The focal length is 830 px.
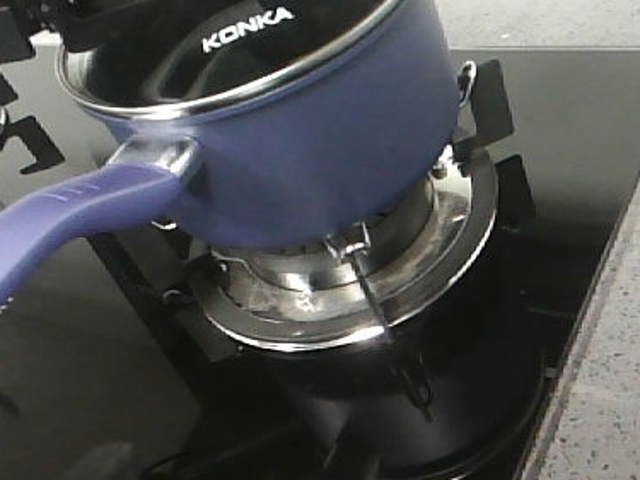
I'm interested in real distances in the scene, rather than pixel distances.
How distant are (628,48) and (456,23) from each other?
135 millimetres

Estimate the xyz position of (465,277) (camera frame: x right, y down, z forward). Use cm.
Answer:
(7.2, 1.9, 41.0)

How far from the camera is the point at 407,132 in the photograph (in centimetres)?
35.8

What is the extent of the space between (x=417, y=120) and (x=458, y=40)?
0.779 ft

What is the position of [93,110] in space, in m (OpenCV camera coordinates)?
(-0.089, -0.051, 0.344)

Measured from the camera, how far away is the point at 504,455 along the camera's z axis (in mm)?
332

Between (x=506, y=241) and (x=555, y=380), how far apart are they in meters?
0.090

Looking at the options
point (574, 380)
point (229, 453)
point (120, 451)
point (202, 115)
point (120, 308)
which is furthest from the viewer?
point (120, 308)

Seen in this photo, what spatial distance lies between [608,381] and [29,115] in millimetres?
538

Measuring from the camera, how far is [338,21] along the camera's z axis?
0.332 m

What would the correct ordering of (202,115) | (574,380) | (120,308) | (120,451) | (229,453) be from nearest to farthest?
(120,451) → (202,115) → (574,380) → (229,453) → (120,308)

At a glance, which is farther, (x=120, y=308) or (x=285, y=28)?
(x=120, y=308)

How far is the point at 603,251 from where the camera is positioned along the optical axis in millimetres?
389

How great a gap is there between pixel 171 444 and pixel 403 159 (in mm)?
175

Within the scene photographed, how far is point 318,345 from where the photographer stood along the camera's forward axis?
400 millimetres

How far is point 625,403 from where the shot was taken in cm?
33.3

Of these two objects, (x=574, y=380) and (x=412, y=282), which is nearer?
(x=574, y=380)

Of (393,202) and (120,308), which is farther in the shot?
(120,308)

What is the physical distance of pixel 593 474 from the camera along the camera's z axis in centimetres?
31.7

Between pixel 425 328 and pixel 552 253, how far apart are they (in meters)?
0.073

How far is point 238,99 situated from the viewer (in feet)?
1.034

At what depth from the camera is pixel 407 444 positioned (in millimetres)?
353

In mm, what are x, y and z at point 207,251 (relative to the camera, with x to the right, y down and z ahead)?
(-60, 7, 460)
